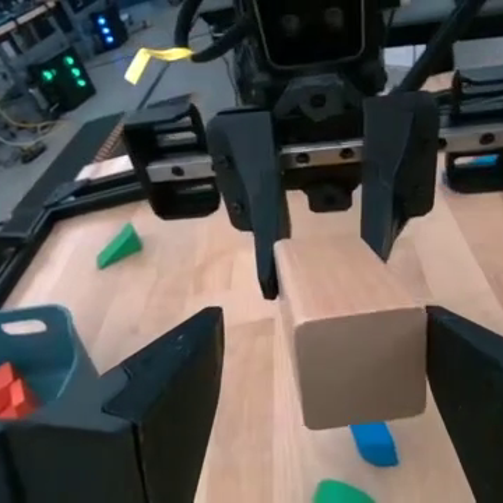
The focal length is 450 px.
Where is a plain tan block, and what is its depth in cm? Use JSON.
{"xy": [354, 319], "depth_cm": 9.9}
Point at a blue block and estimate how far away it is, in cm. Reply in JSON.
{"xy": [375, 445], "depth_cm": 27.1}
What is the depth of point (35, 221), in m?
0.652
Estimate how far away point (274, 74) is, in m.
0.209
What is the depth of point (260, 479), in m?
0.301
